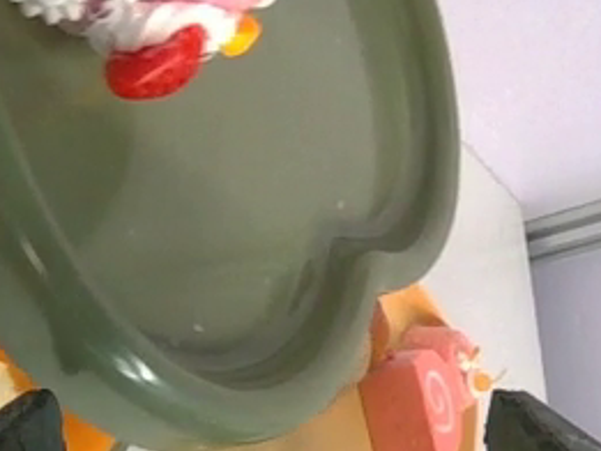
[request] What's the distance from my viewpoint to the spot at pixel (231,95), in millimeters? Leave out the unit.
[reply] 217
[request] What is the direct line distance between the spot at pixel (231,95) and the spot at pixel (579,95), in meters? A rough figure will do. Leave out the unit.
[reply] 0.54
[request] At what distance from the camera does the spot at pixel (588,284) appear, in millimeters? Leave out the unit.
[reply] 853
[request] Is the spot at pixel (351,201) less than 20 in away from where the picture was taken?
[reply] Yes.
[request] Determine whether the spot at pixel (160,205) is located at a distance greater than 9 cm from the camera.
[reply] Yes.
